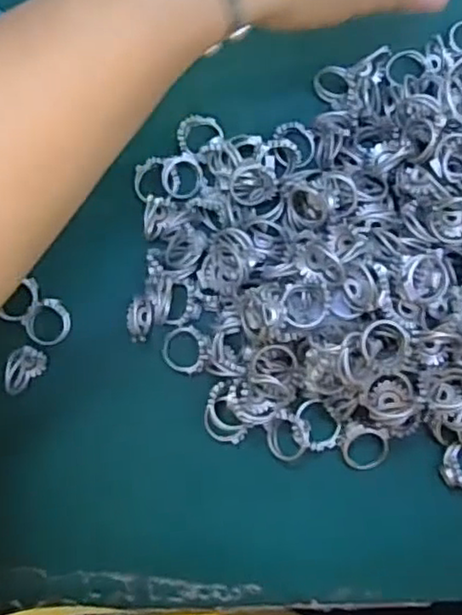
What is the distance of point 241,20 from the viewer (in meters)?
0.21

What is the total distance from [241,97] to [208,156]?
0.04 m

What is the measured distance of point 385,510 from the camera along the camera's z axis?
0.957 ft

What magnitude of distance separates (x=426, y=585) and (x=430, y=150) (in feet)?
0.64

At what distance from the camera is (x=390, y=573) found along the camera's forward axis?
0.954ft

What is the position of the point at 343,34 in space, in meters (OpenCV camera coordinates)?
(0.059, -0.144, 0.319)

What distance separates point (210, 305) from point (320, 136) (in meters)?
0.10

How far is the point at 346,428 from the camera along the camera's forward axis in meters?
0.29

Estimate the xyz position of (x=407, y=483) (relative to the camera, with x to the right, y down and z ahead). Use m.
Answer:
(0.081, 0.079, 0.290)

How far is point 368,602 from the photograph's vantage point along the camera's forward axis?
292 mm

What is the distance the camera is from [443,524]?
0.943ft

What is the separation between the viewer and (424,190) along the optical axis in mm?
265

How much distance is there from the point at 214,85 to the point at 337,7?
0.358 feet

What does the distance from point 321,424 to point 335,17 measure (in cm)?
17.8

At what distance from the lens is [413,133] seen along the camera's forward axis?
28.0cm

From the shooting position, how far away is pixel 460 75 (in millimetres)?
292

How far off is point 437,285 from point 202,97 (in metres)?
0.15

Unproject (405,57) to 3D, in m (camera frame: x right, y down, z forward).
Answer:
(0.087, -0.125, 0.300)
